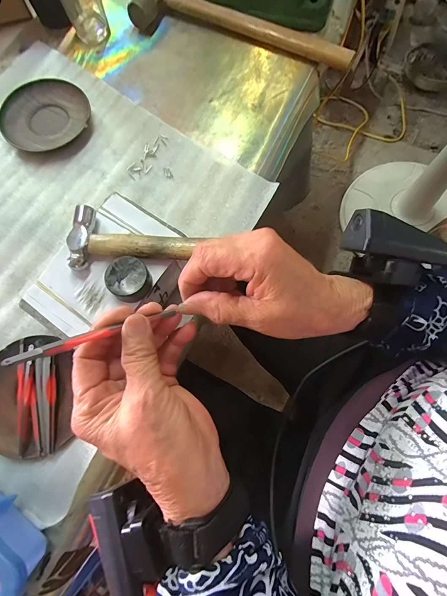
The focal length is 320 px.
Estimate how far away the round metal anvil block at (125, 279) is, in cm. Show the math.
Endpoints: (104, 279), (152, 279)
True span ~ 4.3 cm
Span in the image = 152 - 104 = 48 px
Distance from the camera = focal length * true span / span in the image = 320 * 4.3 / 48 = 28.7 cm
